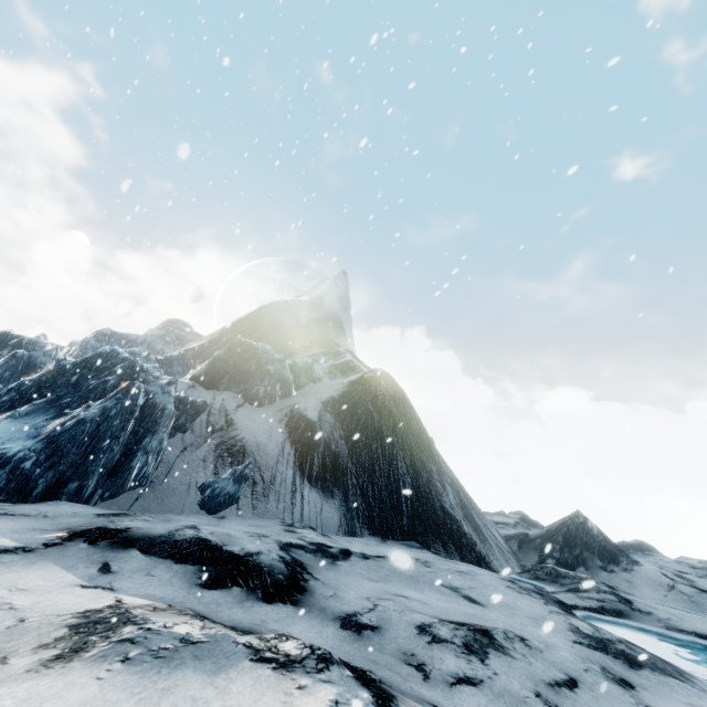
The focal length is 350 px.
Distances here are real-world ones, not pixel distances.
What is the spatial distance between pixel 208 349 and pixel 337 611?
117 feet

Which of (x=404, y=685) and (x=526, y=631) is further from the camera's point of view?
(x=526, y=631)

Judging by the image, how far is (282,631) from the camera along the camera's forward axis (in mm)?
5004

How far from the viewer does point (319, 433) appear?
1892cm

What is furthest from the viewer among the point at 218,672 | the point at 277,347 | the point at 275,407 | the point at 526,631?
the point at 277,347

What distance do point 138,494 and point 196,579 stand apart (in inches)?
317

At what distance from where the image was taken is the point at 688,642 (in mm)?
10773

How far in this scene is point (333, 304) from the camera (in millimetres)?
45688

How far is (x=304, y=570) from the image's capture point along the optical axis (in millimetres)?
7555

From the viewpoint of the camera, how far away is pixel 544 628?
7.47 meters

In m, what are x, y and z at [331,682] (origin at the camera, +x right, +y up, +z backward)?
(-0.19, -2.86, -3.08)

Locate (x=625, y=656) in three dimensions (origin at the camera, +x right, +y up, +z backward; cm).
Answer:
(524, -584, -681)

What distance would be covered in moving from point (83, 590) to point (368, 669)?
3.99 meters

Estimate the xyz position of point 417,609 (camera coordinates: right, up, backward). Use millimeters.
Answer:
(1217, -4900, -6773)

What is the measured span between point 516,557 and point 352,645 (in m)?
19.6

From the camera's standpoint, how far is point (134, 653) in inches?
122

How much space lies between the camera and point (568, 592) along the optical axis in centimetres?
1352

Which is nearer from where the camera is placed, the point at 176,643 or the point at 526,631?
the point at 176,643

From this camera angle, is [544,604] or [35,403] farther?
[35,403]

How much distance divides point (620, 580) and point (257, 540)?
2337cm

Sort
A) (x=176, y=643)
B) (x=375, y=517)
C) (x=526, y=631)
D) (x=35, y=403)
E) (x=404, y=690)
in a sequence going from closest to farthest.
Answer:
(x=176, y=643) < (x=404, y=690) < (x=526, y=631) < (x=35, y=403) < (x=375, y=517)

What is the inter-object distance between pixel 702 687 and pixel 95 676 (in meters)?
9.85

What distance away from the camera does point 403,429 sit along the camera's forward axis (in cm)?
2156
